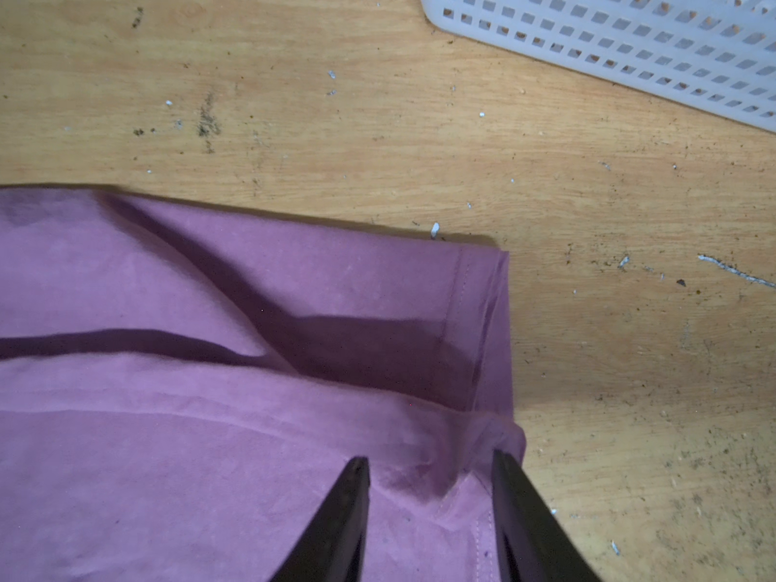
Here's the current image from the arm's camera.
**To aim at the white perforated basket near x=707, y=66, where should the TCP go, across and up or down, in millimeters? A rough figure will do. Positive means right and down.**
144, -109

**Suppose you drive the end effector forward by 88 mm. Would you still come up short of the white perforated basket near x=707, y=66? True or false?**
True

